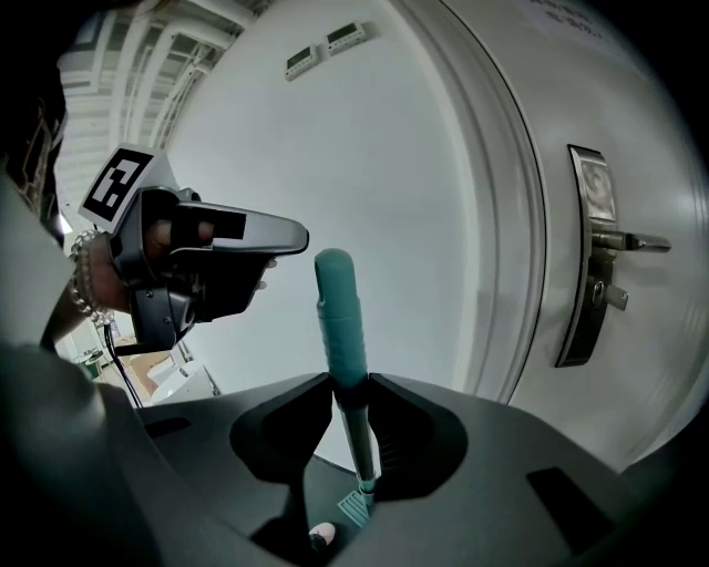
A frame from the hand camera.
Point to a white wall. (443, 154)
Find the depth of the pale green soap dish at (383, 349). not in view
